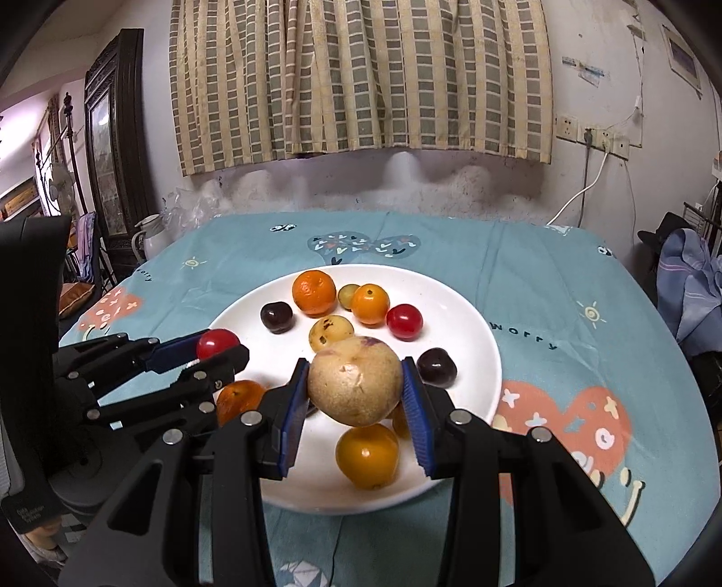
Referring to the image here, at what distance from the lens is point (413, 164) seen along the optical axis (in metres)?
0.861

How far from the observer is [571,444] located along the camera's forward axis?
0.436 ft

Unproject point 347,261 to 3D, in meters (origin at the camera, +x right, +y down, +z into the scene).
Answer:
(-0.013, -0.045, 0.360)

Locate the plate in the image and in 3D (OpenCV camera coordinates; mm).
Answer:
(474, 334), at (99, 33, 218)

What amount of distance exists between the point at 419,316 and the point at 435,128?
705 mm

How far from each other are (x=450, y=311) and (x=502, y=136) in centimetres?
65.3

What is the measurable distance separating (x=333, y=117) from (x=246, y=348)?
0.748 meters

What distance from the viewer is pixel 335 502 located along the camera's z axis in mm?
118

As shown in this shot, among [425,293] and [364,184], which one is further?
[364,184]

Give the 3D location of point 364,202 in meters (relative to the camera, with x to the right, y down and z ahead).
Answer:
(0.027, -0.346, 0.991)

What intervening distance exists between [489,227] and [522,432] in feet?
1.207

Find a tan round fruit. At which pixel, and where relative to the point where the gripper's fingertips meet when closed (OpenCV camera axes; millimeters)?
[355,389], offset (-2, -1, -29)

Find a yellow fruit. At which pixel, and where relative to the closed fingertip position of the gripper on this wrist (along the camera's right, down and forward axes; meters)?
(367, 455), offset (0.005, 0.050, 0.003)

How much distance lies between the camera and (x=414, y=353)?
0.236 m

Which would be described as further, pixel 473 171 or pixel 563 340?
pixel 473 171

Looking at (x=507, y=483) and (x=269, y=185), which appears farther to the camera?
(x=269, y=185)

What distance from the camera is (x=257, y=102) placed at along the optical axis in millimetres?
729

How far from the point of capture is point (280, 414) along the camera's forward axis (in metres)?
0.080

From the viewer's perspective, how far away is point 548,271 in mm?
312

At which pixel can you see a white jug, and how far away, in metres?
(151,241), 0.784 metres

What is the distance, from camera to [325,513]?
0.110 m
